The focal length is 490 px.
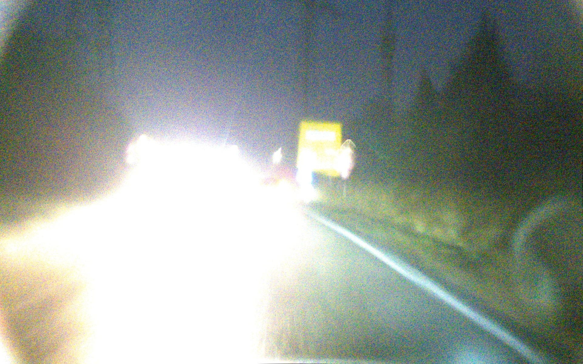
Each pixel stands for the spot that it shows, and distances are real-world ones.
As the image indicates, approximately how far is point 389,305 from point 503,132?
1250cm

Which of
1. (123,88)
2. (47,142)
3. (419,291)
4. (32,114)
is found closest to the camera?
(419,291)

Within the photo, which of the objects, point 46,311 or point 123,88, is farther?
point 123,88

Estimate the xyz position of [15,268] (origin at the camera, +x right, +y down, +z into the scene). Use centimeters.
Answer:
(-480, 146, 838)

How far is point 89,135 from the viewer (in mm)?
31208

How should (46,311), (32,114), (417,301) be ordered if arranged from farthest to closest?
(32,114) → (417,301) → (46,311)

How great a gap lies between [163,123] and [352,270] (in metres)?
24.3

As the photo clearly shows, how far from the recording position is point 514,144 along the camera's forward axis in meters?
16.5

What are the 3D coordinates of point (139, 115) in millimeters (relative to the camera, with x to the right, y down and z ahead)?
(-9513, -3663, 29682)

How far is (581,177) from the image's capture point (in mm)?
13179

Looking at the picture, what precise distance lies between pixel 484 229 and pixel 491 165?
4.84m

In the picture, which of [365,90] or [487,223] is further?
[365,90]

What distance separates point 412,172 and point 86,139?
20396mm

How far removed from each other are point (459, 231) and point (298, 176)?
26.4m

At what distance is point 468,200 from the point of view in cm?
1782

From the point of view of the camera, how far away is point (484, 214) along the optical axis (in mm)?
15450

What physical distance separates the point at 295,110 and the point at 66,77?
56.5ft

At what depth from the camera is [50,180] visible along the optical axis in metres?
25.5

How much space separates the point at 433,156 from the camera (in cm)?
2388

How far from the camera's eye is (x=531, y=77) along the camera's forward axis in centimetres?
1474

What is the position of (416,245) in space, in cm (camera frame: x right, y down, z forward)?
(280, 148, 1141)

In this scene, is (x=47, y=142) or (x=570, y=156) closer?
(x=570, y=156)

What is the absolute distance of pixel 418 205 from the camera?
823 inches
